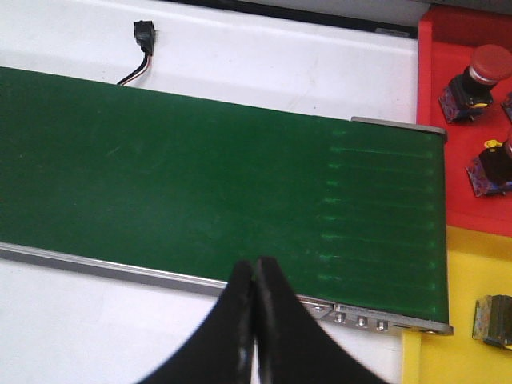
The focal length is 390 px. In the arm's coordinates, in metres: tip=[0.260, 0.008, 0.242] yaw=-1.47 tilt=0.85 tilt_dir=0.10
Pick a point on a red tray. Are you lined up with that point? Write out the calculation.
Red tray: pixel (452, 31)
Where the gripper would land if it went straight down: (264, 348)
Offset right in the image ≈ 0.214 m
Offset up in the image ≈ 0.321 m
Image right, in the arm's axes = (cos(yaw), sin(yaw)) = (cos(-1.47), sin(-1.47)) = (0.101, -0.995)
Image up, in the arm's axes = (-sin(yaw), cos(yaw)) = (0.995, 0.101)
Move = offset right × image right + offset up × image up = 0.214 × (0.101, -0.995) + 0.321 × (0.995, 0.101) = (0.341, -0.181) m
Target = tip + move = (0.260, 0.008) + (0.341, -0.181) = (0.601, -0.173) m
Length of the move = √(0.341² + (-0.181)²) = 0.386 m
Lined up (within 0.02 m)? 0.386 ≥ 0.02, so no
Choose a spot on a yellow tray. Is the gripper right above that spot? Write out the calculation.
Yellow tray: pixel (478, 255)
Where the gripper would land if it went straight down: (264, 348)
Offset right in the image ≈ 0.189 m
Offset up in the image ≈ 0.079 m
Image right, in the arm's axes = (cos(yaw), sin(yaw)) = (cos(-1.47), sin(-1.47)) = (0.101, -0.995)
Image up, in the arm's axes = (-sin(yaw), cos(yaw)) = (0.995, 0.101)
Move = offset right × image right + offset up × image up = 0.189 × (0.101, -0.995) + 0.079 × (0.995, 0.101) = (0.098, -0.180) m
Target = tip + move = (0.260, 0.008) + (0.098, -0.180) = (0.358, -0.172) m
Length of the move = √(0.098² + (-0.180)²) = 0.205 m
Lined up (within 0.02 m)? 0.205 ≥ 0.02, so no
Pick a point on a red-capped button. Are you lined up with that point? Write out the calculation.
Red-capped button: pixel (491, 60)
Where the gripper would land if it went straight down: (264, 348)
Offset right in the image ≈ 0.202 m
Offset up in the image ≈ 0.225 m
Image right, in the arm's axes = (cos(yaw), sin(yaw)) = (cos(-1.47), sin(-1.47)) = (0.101, -0.995)
Image up, in the arm's axes = (-sin(yaw), cos(yaw)) = (0.995, 0.101)
Move = offset right × image right + offset up × image up = 0.202 × (0.101, -0.995) + 0.225 × (0.995, 0.101) = (0.244, -0.178) m
Target = tip + move = (0.260, 0.008) + (0.244, -0.178) = (0.504, -0.170) m
Length of the move = √(0.244² + (-0.178)²) = 0.302 m
Lined up (within 0.02 m)? 0.302 ≥ 0.02, so no
